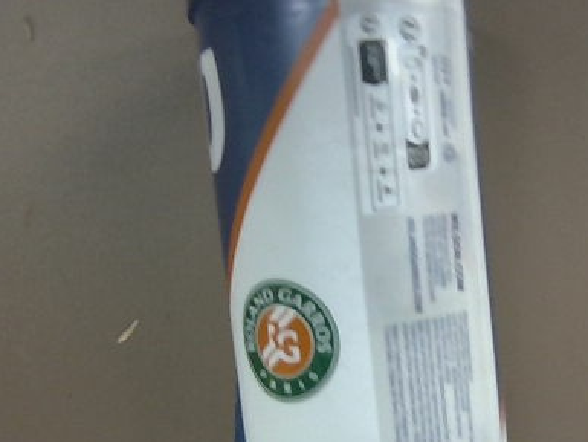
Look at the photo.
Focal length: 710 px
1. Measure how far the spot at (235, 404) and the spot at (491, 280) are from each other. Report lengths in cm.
about 9.7 centimetres
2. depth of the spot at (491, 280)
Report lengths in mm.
about 238 millimetres
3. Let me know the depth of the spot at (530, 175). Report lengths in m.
about 0.238 metres
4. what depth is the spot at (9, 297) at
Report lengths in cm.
about 24.3 centimetres
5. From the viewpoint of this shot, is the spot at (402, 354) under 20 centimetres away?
yep
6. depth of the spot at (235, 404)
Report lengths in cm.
about 24.1 centimetres
